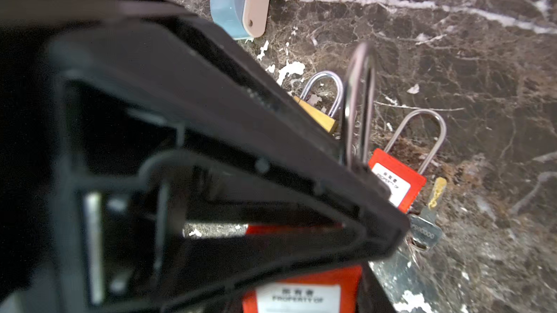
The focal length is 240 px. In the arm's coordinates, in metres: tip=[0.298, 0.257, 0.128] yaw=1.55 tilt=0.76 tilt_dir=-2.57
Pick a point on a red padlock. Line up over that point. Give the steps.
Red padlock: at (405, 181)
Going straight down, the gripper lands at: (293, 266)
Error right in the picture ~ 0.037 m
Error up in the picture ~ 0.027 m
Picture right, in the arm's axes = (cos(yaw), sin(yaw)) = (cos(1.55), sin(1.55)) = (0.021, 1.000)
Picture up, in the arm's axes = (-sin(yaw), cos(yaw)) = (-1.000, 0.021)
Move = error right * picture right + error up * picture up = 0.037 * (0.021, 1.000) + 0.027 * (-1.000, 0.021) = (-0.026, 0.038) m
New position = tip + move = (0.298, 0.257) + (-0.026, 0.038) = (0.272, 0.295) m
Distance to move = sqrt((-0.026)**2 + 0.038**2) = 0.046 m
Lined up already (within 0.02 m)? 0.046 >= 0.02, so no
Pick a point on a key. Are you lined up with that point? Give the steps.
Key: at (426, 232)
Going straight down, the gripper lands at: (293, 266)
Error right in the picture ~ 0.048 m
Error up in the picture ~ -0.008 m (measured parallel to the ground, though from here the point appears above the landing spot)
Picture right, in the arm's axes = (cos(yaw), sin(yaw)) = (cos(1.55), sin(1.55)) = (0.021, 1.000)
Picture up, in the arm's axes = (-sin(yaw), cos(yaw)) = (-1.000, 0.021)
Move = error right * picture right + error up * picture up = 0.048 * (0.021, 1.000) + (-0.008) * (-1.000, 0.021) = (0.009, 0.048) m
New position = tip + move = (0.298, 0.257) + (0.009, 0.048) = (0.307, 0.305) m
Distance to move = sqrt(0.009**2 + 0.048**2) = 0.049 m
Lined up (within 0.02 m)? 0.049 >= 0.02, so no
